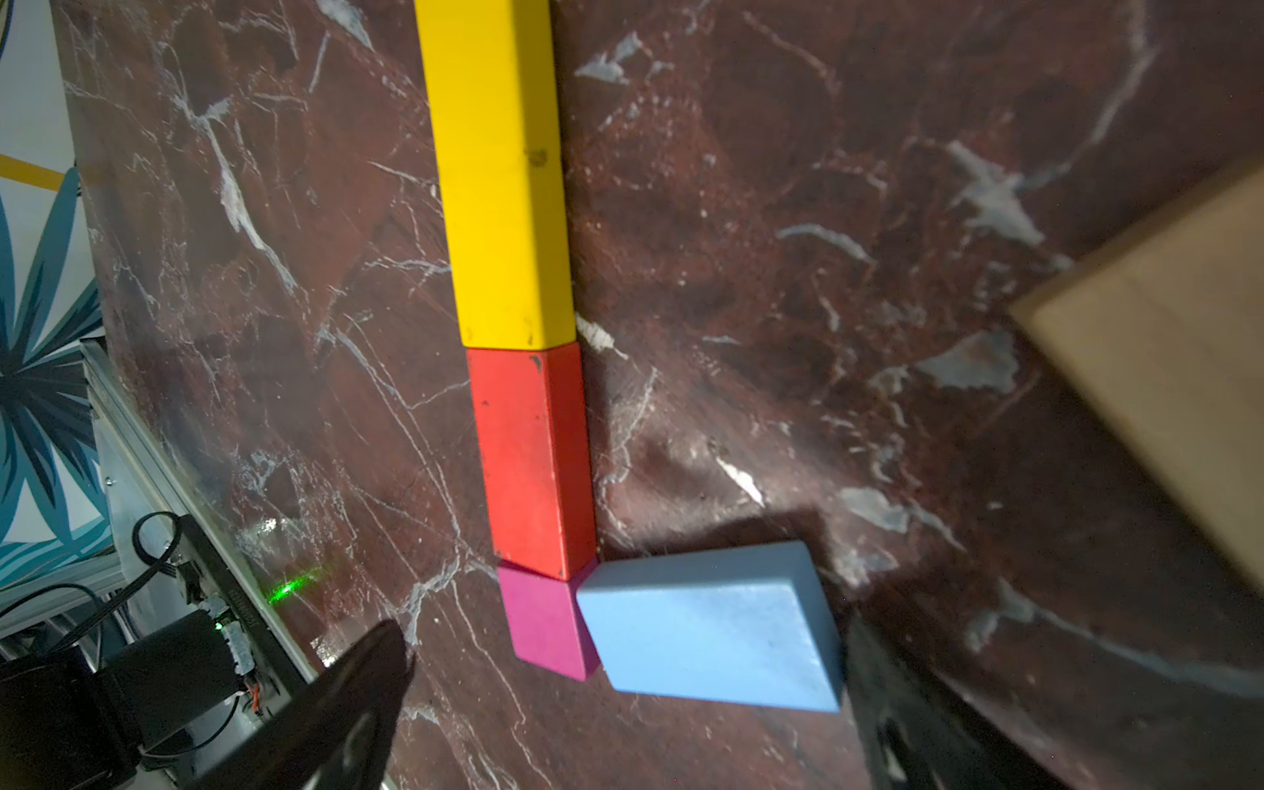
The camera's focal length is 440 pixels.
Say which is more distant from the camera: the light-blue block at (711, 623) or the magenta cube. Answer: That's the magenta cube.
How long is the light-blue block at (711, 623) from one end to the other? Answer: I'd say 2.4 in.
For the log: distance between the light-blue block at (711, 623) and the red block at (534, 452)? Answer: Estimated: 2.3 in.
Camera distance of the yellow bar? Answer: Somewhere near 4.0 in.
